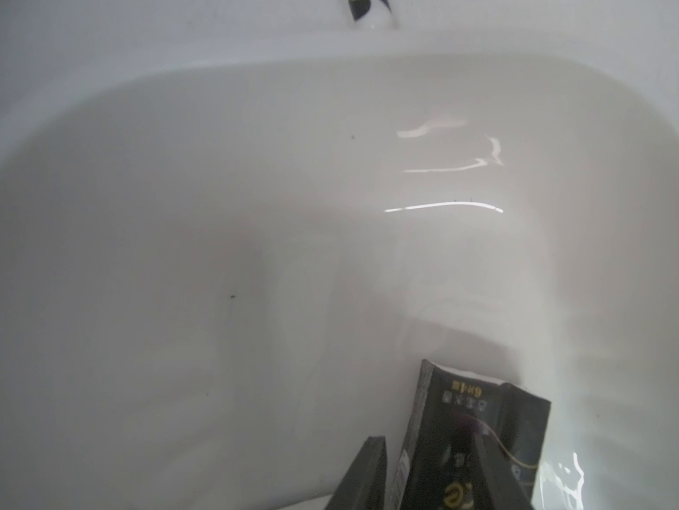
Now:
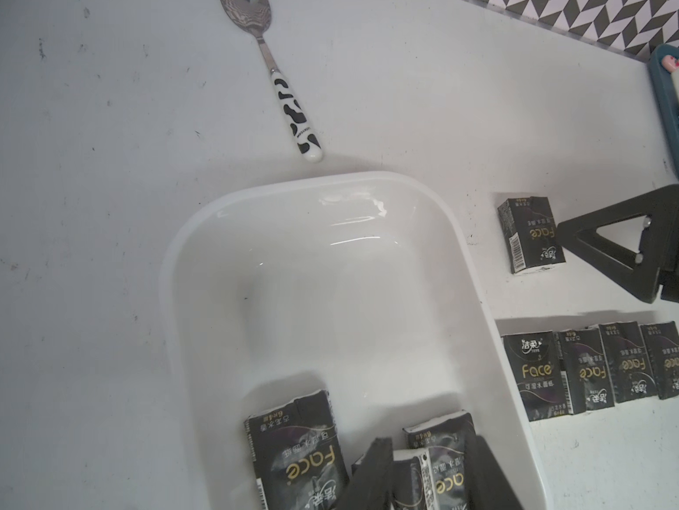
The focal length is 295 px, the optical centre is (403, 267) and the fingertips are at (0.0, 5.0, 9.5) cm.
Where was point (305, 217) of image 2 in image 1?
[343, 142]
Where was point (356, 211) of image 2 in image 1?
[452, 144]
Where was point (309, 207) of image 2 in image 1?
[350, 116]
